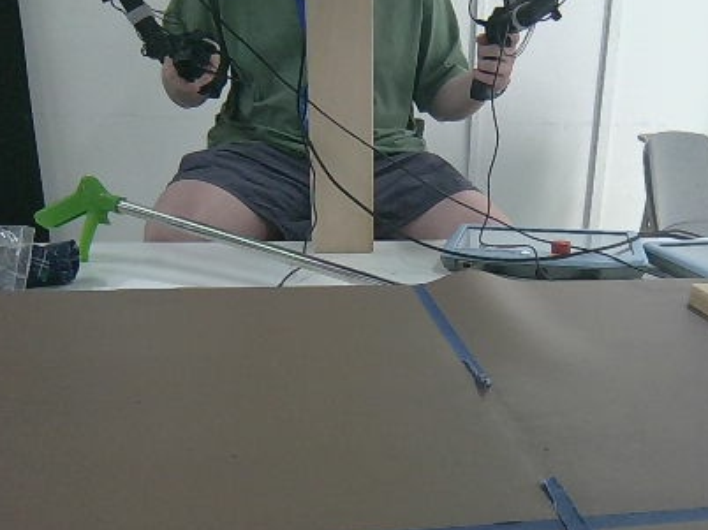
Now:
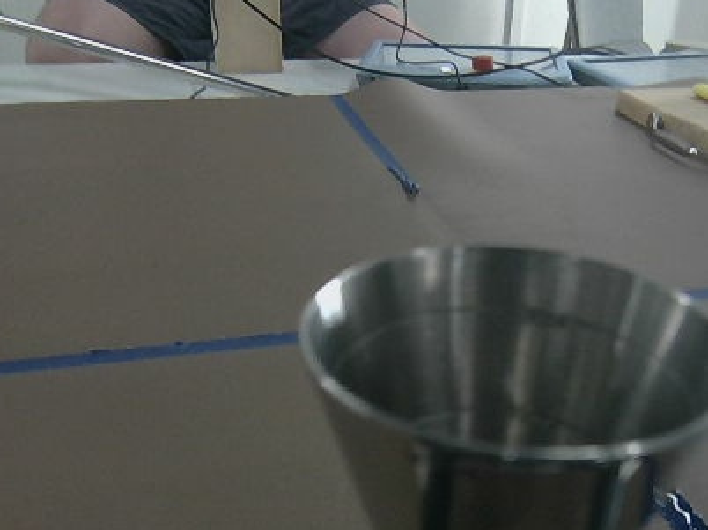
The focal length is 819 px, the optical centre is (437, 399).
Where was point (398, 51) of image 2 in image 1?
[482, 234]
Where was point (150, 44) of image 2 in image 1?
[255, 225]
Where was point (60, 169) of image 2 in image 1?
[158, 357]
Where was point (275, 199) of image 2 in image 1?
[352, 392]
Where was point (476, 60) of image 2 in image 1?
[554, 245]
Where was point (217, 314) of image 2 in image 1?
[286, 513]
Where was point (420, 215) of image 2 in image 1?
[490, 412]
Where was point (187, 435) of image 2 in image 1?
out of view
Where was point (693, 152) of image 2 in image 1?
out of view
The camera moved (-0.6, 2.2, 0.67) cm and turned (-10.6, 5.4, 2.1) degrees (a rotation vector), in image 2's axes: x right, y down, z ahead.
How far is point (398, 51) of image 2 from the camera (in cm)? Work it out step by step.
In image 1: (482, 234)
Lens distortion: small
Corrected for the turn = (482, 234) rotated by (10.6, -5.4, -2.1) degrees = (396, 68)
Shift in y = 68 − 51 = 17 px
Pixels from centre = 68 − 399 = -331 px
Depth = (focal length × move down − pixels from centre × move ahead) / shift = (819 × 2.2 − (-331) × 0.67) / 17 = (1801.8 − (-221.77)) / 17 = 2023.57 / 17 = 119.0 cm
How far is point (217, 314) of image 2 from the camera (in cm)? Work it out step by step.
In image 1: (286, 513)
Lens distortion: small
Corrected for the turn = (286, 513) rotated by (10.6, -5.4, -2.1) degrees = (208, 368)
Shift in y = 368 − 314 = 54 px
Pixels from centre = 368 − 399 = -31 px
Depth = (focal length × move down − pixels from centre × move ahead) / shift = (819 × 2.2 − (-31) × 0.67) / 54 = (1801.8 − (-20.77)) / 54 = 1822.57 / 54 = 33.8 cm
